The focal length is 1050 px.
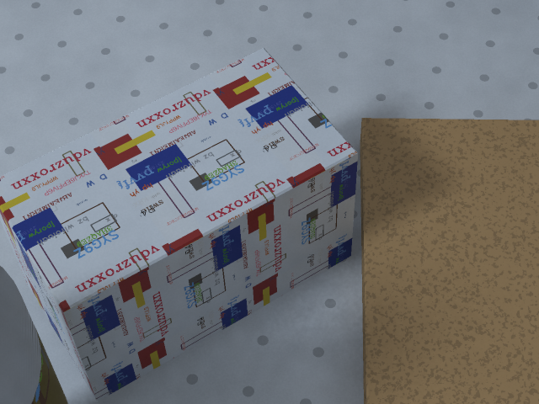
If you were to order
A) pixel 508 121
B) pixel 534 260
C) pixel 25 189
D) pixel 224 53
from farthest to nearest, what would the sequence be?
pixel 224 53, pixel 508 121, pixel 534 260, pixel 25 189

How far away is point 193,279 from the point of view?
1.352 ft

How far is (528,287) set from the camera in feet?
1.45

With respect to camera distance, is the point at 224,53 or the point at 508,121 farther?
the point at 224,53

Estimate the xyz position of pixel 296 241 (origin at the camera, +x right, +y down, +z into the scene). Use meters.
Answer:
(0.011, 0.017, 0.438)

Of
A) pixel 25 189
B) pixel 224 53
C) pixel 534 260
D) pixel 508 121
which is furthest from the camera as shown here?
pixel 224 53

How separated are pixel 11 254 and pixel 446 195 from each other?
0.20m

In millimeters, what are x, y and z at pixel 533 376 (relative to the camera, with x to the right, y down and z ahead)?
(105, 70, 418)

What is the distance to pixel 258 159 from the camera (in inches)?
16.27

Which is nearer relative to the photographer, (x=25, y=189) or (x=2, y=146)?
(x=25, y=189)

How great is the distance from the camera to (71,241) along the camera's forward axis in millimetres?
393

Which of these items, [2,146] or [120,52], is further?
[120,52]

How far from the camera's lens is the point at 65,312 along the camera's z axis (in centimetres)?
37.7

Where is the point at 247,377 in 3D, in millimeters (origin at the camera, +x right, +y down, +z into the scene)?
(-9, 74, 444)

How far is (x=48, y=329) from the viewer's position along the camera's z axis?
46.0cm

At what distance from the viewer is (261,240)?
42.0 centimetres

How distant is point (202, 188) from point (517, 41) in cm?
22.8

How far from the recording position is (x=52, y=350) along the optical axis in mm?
454

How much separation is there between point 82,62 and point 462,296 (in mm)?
240

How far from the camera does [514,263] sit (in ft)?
1.47

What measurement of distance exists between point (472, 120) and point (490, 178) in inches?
1.34

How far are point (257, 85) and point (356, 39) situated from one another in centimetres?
13.6

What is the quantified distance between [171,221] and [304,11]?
21.2cm
